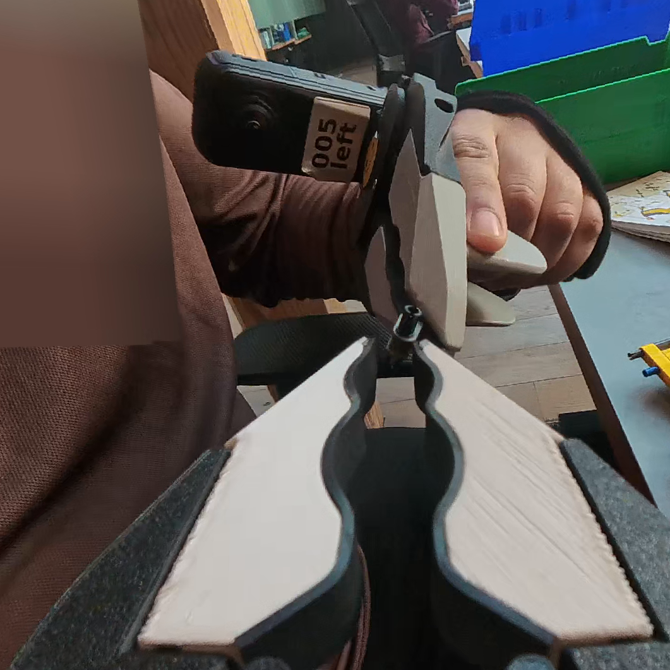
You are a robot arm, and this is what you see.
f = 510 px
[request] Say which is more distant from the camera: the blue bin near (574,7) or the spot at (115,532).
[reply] the blue bin near (574,7)
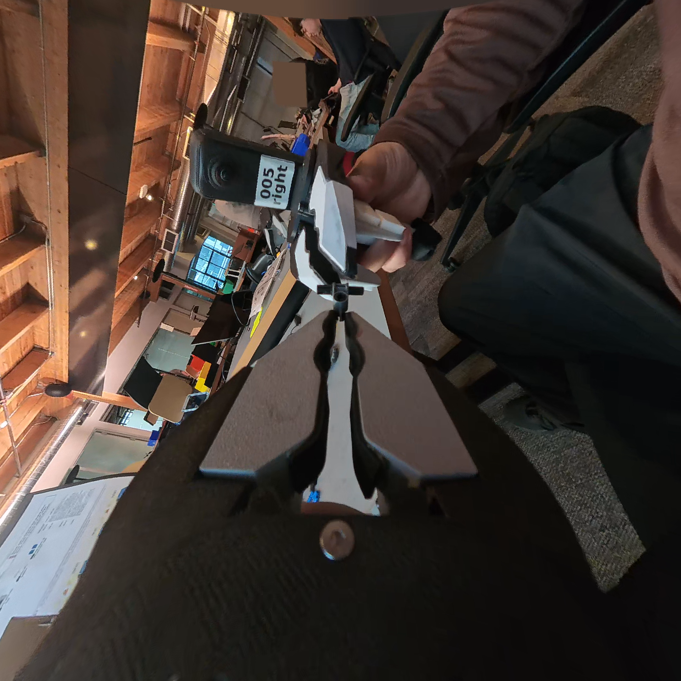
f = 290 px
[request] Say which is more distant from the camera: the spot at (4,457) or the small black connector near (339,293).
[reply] the spot at (4,457)
